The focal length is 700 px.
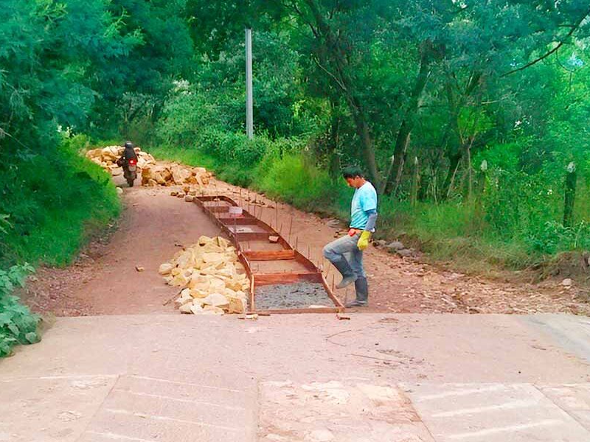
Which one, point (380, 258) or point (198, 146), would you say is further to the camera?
point (198, 146)

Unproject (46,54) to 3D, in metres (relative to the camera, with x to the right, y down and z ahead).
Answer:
(-3.65, -2.45, 10.13)

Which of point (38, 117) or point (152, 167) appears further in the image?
point (152, 167)

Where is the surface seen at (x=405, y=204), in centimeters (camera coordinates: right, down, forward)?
(239, -36, 1521)

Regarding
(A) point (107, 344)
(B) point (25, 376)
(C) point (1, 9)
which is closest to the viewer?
(B) point (25, 376)

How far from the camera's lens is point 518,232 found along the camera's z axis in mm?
10984

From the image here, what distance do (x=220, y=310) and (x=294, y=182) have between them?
44.4 feet

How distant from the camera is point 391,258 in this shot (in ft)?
42.5

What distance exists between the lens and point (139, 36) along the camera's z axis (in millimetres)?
12573

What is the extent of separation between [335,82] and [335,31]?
131 centimetres

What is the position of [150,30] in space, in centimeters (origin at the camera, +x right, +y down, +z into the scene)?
(-297, -393, 1426)

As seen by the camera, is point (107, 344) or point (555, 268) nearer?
point (107, 344)

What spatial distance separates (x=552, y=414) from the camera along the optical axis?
4896 mm

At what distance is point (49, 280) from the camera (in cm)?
1084

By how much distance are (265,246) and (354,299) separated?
431 centimetres

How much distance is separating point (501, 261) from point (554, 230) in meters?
0.89

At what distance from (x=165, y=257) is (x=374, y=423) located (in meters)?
9.06

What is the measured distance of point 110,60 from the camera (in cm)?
1389

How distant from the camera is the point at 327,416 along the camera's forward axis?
4.77 meters

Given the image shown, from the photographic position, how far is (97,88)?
14.5 meters

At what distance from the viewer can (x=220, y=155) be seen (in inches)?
1246

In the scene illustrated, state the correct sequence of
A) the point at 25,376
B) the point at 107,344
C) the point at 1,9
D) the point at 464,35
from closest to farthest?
the point at 25,376 → the point at 107,344 → the point at 1,9 → the point at 464,35

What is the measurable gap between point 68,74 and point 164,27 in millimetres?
4509
